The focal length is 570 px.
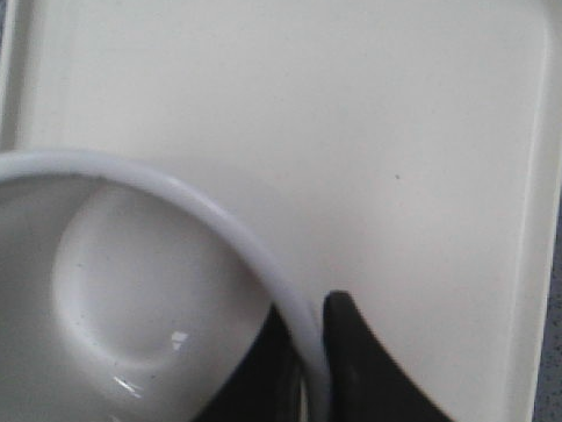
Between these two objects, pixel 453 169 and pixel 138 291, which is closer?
pixel 138 291

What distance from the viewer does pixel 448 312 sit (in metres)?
0.246

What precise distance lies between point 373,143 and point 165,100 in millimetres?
83

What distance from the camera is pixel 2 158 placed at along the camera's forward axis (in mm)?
101

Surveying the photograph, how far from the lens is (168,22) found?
7.94 inches

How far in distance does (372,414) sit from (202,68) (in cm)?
15.8

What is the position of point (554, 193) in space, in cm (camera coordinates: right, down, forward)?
(11.8, -0.8, 24.3)

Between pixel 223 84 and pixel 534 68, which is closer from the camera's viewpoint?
pixel 223 84

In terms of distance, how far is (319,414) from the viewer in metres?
0.097

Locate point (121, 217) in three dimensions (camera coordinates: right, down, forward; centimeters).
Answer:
(-5.2, 0.2, 18.9)

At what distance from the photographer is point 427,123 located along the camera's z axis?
0.235 m

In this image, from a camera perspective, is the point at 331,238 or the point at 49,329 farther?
the point at 331,238

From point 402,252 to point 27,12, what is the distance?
16.3 centimetres

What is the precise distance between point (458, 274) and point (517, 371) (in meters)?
0.052

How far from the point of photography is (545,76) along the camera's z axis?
248 mm

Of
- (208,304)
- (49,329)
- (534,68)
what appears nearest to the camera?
(49,329)

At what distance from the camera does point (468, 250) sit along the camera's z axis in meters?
0.246

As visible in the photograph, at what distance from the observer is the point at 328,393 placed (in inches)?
3.80

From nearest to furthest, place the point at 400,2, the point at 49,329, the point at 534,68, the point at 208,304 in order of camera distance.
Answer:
the point at 49,329, the point at 208,304, the point at 400,2, the point at 534,68

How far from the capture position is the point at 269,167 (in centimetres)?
21.7

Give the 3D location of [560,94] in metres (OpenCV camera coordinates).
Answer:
(0.122, -0.051, 0.244)

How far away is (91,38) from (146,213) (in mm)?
62

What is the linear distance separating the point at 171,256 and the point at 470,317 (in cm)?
13.5
